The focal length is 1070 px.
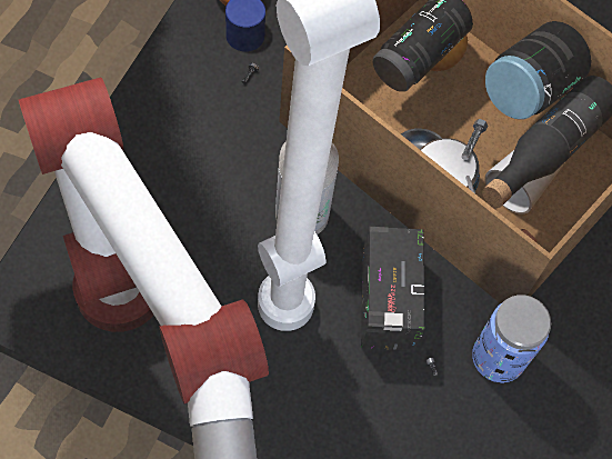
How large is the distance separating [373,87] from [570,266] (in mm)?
357

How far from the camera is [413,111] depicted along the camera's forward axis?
1.45m

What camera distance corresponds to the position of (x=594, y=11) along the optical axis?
5.062 feet

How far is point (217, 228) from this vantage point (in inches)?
53.45

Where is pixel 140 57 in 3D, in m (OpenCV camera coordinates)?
(-0.225, -0.234, 1.462)

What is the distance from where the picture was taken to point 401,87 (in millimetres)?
1346

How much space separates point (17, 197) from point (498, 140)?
110.0 centimetres

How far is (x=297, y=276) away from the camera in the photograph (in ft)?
3.83

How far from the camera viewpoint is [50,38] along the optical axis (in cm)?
231.8

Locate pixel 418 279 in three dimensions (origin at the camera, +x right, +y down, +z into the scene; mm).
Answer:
(132, 59, 1260)

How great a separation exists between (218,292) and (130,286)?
14.5 centimetres

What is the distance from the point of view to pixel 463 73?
4.852ft

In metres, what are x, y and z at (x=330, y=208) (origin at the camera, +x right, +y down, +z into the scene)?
(0.031, -0.026, 1.339)

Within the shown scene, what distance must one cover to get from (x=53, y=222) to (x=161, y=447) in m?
0.73

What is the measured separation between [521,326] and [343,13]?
21.37 inches

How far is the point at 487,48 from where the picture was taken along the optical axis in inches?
59.05

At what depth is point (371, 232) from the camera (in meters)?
1.28
